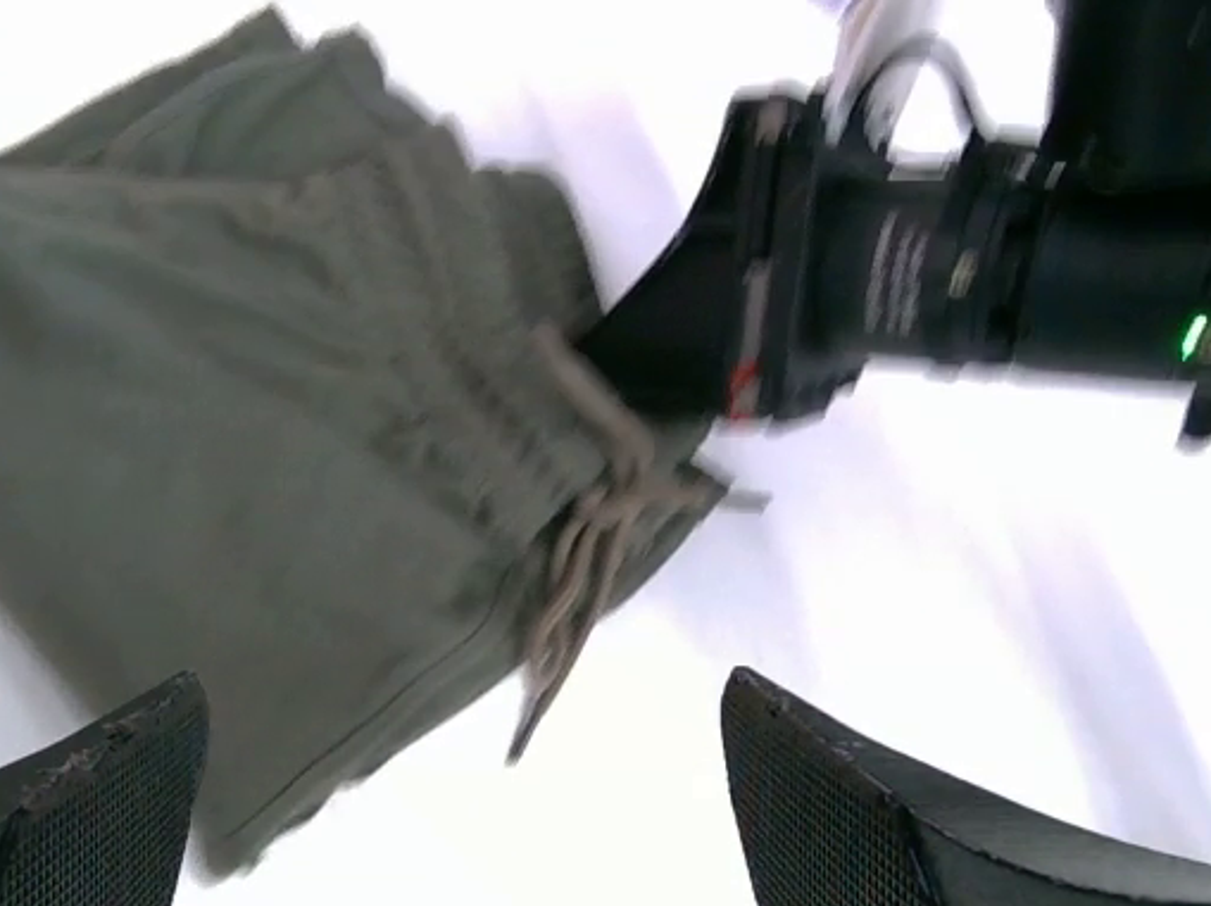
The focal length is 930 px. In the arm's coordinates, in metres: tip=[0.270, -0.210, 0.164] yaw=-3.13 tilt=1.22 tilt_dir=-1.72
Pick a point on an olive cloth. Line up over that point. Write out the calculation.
Olive cloth: at (217, 369)
Spot straight below the gripper: (278, 757)
Offset right in the image ≈ -0.029 m
Offset up in the image ≈ 0.123 m
Image right, in the arm's axes = (cos(yaw), sin(yaw)) = (cos(-3.13), sin(-3.13)) = (-1.000, -0.012)
Image up, in the arm's axes = (-sin(yaw), cos(yaw)) = (0.012, -1.000)
Move = offset right · image right + offset up · image up = -0.029 · (-1.000, -0.012) + 0.123 · (0.012, -1.000) = (0.030, -0.123) m
Target = tip + move = (0.270, -0.210) + (0.030, -0.123) = (0.300, -0.333) m
Distance to move = √(0.030² + (-0.123)²) = 0.127 m
Already lined up (within 0.02 m)? 0.127 ≥ 0.02, so no
